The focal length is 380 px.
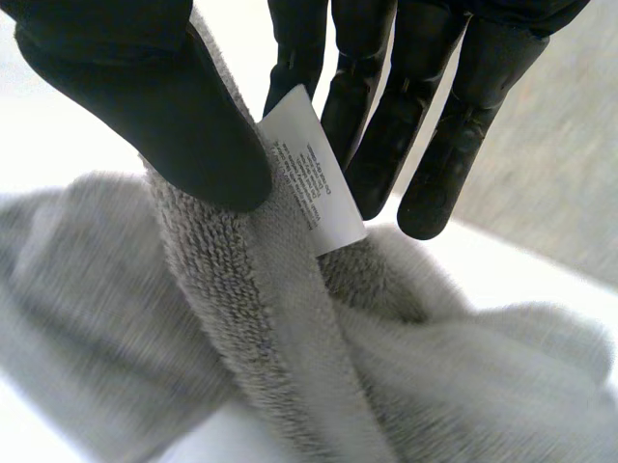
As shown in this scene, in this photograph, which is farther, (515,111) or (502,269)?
(515,111)

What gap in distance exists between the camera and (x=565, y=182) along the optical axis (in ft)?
1.779

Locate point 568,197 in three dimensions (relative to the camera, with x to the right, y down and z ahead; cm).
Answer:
(37.6, -4.5, 54.0)

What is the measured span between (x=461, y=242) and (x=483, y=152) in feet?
0.584

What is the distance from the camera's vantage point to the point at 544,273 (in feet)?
1.660

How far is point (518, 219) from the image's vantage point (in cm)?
59.1

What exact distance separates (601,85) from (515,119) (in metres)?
0.110

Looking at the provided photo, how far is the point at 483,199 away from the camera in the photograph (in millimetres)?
628

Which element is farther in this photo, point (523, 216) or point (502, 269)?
point (523, 216)

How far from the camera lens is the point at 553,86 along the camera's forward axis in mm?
546

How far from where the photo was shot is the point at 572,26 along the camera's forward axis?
0.526 metres

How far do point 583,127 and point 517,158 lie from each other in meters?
0.092

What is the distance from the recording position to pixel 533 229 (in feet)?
1.888

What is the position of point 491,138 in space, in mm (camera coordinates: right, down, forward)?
(301, -146, 615)

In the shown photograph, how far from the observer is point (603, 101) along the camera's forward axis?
50.5cm

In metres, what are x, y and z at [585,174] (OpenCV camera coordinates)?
(0.389, -0.076, 0.523)

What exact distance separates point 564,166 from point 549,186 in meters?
0.033

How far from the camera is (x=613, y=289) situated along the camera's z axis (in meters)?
0.505

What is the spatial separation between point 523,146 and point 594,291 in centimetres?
23.2

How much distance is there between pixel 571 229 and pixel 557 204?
0.132 feet
